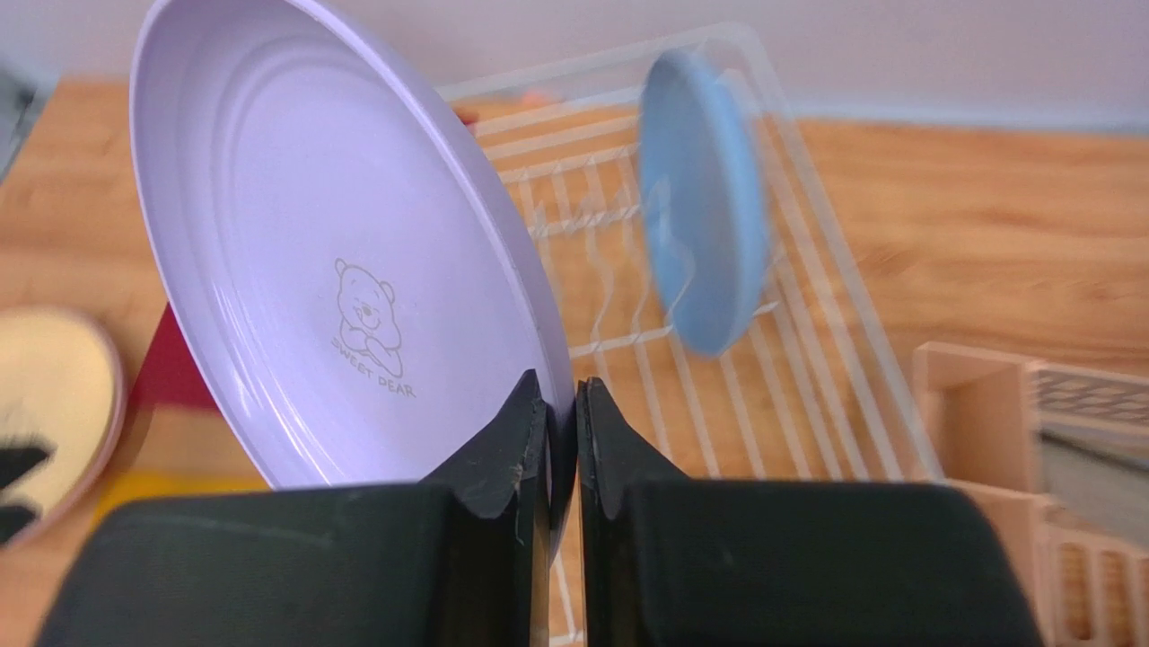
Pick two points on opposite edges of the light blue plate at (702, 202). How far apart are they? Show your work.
Real size ≈ 18.9 cm
Opposite edges: (682, 48), (722, 352)
Size in pixels = √((722 - 682)² + (352 - 48)²) = 307 px
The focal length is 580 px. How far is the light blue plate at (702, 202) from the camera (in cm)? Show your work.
Distance = focal length × real size / size in pixels = 580 × 18.9 / 307 = 35.7 cm
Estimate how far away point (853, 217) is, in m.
0.498
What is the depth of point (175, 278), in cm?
22.1
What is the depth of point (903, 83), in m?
0.498
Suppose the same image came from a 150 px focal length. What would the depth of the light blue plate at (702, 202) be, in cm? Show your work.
Distance = focal length × real size / size in pixels = 150 × 18.9 / 307 = 9.2 cm
